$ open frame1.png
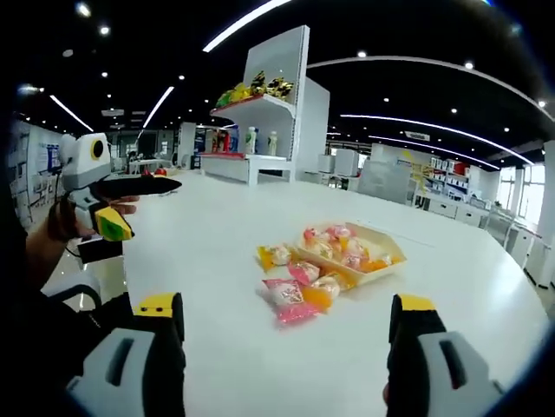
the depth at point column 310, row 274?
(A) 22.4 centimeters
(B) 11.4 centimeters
(A) 22.4 centimeters
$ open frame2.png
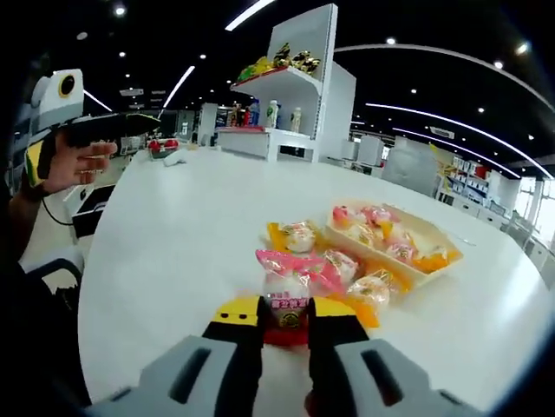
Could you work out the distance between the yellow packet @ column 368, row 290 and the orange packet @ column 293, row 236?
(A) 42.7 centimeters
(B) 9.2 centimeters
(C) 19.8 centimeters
(B) 9.2 centimeters
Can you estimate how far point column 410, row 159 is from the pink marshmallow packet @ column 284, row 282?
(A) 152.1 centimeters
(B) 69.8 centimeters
(A) 152.1 centimeters
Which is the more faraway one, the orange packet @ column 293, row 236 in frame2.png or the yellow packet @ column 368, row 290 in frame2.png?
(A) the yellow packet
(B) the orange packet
(B) the orange packet
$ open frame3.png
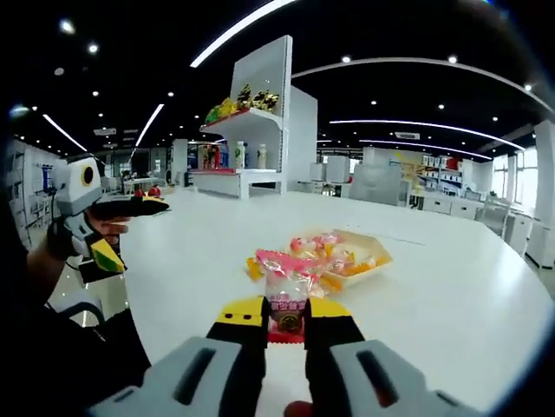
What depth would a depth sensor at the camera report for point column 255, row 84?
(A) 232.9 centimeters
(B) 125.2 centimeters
(B) 125.2 centimeters
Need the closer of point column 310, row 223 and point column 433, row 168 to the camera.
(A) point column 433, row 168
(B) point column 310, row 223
(B) point column 310, row 223
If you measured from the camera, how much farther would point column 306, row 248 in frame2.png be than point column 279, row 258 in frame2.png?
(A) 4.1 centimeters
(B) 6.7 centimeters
(B) 6.7 centimeters
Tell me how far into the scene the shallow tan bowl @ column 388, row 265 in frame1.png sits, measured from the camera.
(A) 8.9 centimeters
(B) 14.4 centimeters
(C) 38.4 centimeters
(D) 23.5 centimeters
(D) 23.5 centimeters
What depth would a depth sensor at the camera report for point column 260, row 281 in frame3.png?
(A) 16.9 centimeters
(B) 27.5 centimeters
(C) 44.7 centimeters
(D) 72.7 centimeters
(B) 27.5 centimeters
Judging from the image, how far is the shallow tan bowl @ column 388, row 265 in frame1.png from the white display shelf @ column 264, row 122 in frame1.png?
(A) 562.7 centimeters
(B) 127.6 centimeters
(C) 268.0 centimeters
(B) 127.6 centimeters
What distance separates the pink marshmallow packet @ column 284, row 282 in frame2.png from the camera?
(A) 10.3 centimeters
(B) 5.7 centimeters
(A) 10.3 centimeters
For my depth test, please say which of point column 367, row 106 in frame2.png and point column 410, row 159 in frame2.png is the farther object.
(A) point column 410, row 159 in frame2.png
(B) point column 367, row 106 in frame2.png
(B) point column 367, row 106 in frame2.png
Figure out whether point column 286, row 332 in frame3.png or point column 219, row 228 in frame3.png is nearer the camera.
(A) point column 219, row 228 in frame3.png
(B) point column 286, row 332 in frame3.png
(B) point column 286, row 332 in frame3.png
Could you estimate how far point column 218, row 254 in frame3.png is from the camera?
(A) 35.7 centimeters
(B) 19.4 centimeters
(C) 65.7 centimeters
(A) 35.7 centimeters
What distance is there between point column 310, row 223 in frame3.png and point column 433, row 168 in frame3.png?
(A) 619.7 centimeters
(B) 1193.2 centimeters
(A) 619.7 centimeters
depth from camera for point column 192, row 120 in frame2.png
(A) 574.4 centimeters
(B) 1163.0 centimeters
(A) 574.4 centimeters
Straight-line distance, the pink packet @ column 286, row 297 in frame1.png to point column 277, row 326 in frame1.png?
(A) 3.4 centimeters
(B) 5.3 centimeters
(A) 3.4 centimeters
